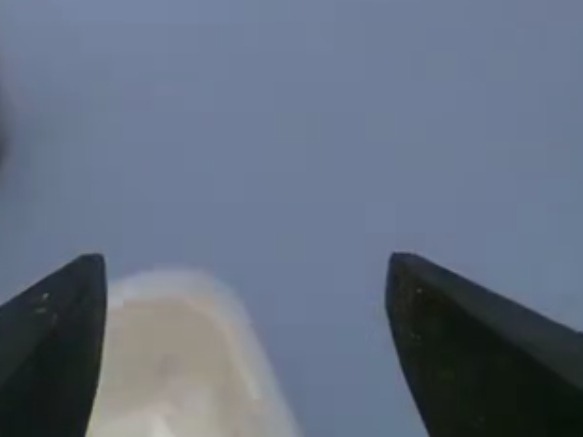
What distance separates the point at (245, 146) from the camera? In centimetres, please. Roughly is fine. about 32 cm
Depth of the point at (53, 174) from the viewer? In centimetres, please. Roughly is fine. about 29 cm
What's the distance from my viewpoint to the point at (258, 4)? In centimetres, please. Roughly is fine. about 37 cm
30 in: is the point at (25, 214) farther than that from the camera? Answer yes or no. no
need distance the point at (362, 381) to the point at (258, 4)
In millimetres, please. about 229 mm
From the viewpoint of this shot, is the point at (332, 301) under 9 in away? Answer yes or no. no
